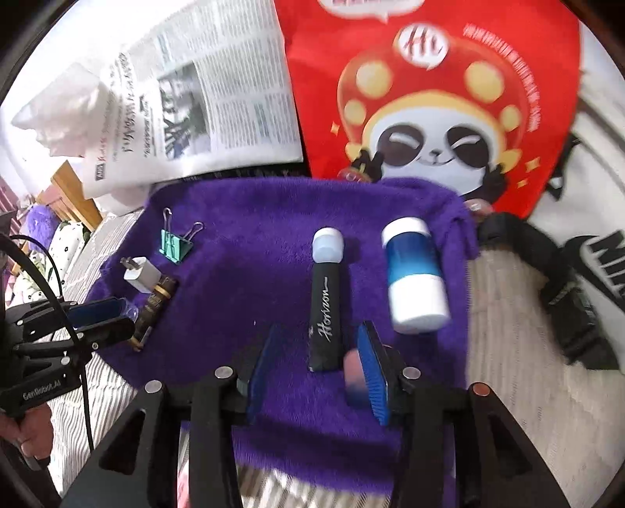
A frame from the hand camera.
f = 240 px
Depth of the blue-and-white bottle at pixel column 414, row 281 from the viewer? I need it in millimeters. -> Roughly 135 mm.
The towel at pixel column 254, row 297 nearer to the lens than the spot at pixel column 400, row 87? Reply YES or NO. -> NO
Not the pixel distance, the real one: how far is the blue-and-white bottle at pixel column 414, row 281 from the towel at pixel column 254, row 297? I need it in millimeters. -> My estimate is 119 mm.
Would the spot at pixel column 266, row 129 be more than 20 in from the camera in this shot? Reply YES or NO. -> NO
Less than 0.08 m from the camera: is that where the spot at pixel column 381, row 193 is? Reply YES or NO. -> NO
